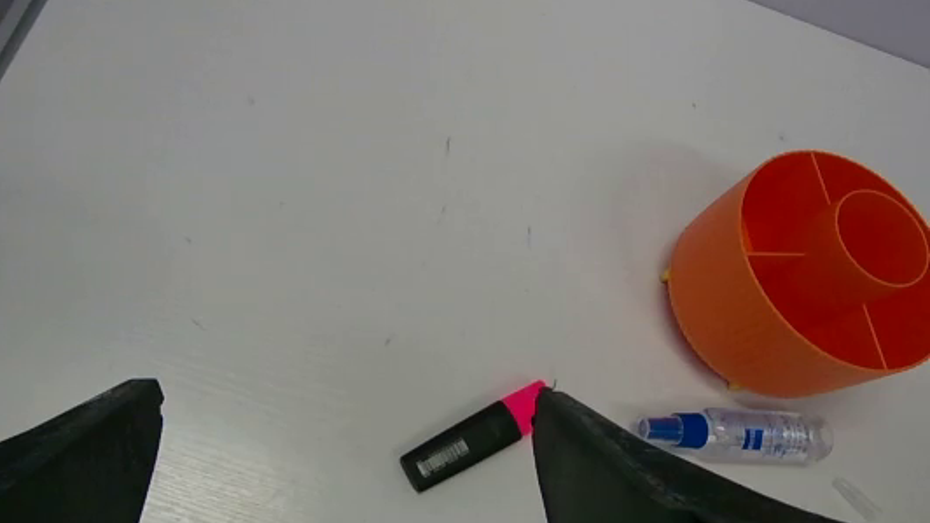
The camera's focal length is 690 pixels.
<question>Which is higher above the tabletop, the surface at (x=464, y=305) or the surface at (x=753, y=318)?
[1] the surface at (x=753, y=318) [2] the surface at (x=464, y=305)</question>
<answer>1</answer>
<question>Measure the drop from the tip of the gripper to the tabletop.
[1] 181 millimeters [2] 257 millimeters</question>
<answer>2</answer>
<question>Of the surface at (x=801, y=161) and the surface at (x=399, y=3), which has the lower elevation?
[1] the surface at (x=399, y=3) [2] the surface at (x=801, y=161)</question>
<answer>1</answer>
